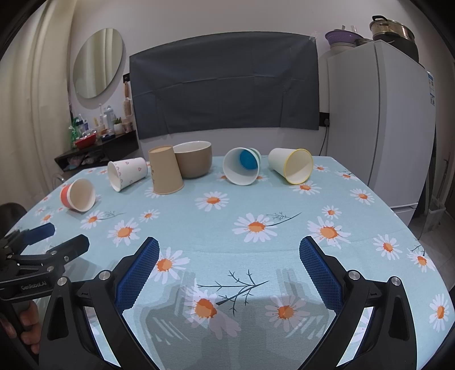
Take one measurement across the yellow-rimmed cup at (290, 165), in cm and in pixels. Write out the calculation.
Real size ≈ 6.9 cm
Endpoints: (290, 183), (291, 148)
Size in pixels = sqrt((291 - 290)^2 + (183 - 148)^2) = 35 px
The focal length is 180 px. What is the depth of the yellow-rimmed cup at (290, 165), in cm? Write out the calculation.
Distance = focal length * real size / size in pixels = 180 * 6.9 / 35 = 35.5 cm
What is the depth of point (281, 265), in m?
0.176
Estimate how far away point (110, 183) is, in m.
0.413
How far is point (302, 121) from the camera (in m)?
0.909
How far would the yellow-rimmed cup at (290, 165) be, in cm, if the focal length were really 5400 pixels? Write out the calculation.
Distance = focal length * real size / size in pixels = 5400 * 6.9 / 35 = 1064.6 cm
